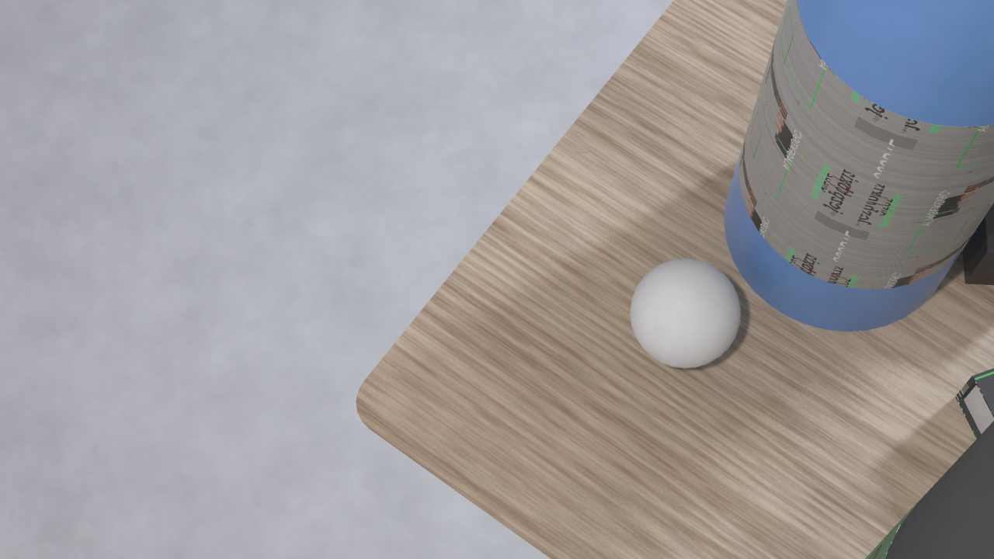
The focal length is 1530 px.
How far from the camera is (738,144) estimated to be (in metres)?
0.607

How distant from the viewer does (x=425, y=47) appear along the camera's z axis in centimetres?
165.2

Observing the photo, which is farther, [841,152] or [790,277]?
[790,277]

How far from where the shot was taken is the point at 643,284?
550mm

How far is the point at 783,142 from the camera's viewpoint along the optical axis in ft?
1.618

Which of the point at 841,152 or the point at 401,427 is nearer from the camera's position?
the point at 841,152

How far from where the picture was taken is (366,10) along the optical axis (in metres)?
1.671

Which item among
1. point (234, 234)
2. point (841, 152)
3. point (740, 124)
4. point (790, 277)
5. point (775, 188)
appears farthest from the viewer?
point (234, 234)

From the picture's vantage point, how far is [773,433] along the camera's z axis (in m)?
0.559

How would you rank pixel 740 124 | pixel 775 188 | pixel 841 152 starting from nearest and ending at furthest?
pixel 841 152 < pixel 775 188 < pixel 740 124

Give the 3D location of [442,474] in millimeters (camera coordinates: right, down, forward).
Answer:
(-20, 70, 552)

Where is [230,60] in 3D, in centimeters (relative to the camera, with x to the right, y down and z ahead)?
(-28.6, -23.4, 164.5)

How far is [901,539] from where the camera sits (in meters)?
0.369

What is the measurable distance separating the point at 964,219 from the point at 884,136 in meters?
0.068

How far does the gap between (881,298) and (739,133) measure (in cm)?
9.9

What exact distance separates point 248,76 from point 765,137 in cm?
119.5

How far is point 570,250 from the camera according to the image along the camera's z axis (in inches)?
23.16

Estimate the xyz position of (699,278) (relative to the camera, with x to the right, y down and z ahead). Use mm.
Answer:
(71, 0, 541)

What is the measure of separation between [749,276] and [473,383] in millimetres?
112

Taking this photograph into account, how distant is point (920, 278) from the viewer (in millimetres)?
538

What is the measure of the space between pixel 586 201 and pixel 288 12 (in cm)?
113.5

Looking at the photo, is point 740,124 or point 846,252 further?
point 740,124

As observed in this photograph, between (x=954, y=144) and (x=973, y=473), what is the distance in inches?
6.16
